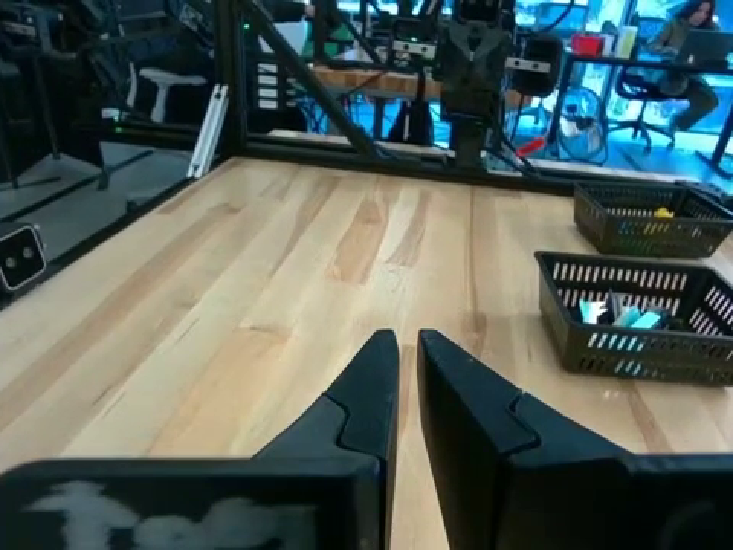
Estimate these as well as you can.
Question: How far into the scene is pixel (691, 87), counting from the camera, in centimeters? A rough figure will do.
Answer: About 366 cm.

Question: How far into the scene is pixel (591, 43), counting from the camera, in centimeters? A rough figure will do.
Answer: About 369 cm.

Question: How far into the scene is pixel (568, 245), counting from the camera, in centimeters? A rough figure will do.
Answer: About 58 cm.

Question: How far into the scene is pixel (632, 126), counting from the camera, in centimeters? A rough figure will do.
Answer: About 377 cm.

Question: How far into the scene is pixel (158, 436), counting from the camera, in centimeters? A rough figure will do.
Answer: About 30 cm.

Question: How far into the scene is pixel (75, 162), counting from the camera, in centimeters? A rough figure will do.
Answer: About 330 cm.

